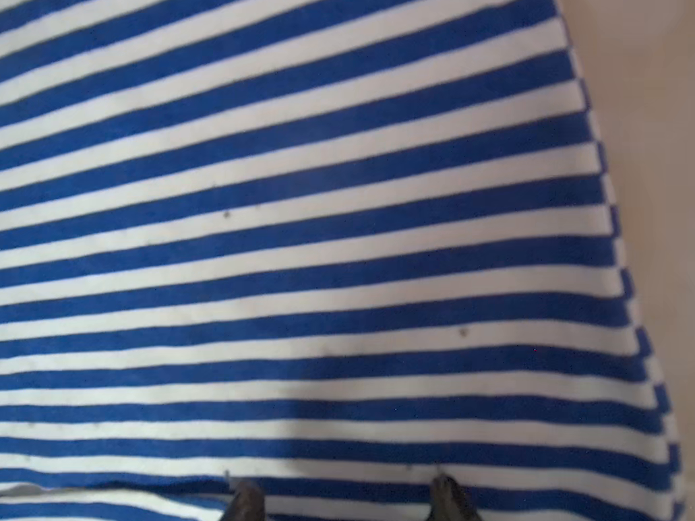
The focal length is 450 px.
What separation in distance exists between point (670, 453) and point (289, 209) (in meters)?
0.083

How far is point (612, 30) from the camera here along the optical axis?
7.3 cm

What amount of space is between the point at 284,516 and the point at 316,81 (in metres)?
0.094

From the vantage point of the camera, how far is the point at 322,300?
0.097 m

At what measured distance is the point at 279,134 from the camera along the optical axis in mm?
92

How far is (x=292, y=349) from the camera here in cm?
10.1

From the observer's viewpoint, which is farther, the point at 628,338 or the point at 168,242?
the point at 168,242

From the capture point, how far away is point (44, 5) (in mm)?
102

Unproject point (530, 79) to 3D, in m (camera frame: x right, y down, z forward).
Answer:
(0.031, -0.029, 0.077)

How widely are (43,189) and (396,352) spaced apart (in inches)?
3.73

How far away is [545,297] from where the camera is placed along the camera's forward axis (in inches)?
3.29

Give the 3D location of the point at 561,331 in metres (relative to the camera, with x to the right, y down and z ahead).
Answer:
(0.039, 0.012, 0.084)

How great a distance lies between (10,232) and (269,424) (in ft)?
0.272

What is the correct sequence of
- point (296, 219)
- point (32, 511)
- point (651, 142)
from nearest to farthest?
point (651, 142) → point (296, 219) → point (32, 511)

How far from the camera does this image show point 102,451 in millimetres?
126

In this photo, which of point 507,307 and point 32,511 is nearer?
point 507,307

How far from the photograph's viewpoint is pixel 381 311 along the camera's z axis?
0.094 m

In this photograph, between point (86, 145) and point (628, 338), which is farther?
point (86, 145)

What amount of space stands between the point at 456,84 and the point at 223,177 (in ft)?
0.167

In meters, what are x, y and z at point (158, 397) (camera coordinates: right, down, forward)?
(-0.048, 0.032, 0.116)

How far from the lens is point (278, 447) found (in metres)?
0.108

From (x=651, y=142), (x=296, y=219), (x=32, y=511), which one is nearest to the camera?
(x=651, y=142)
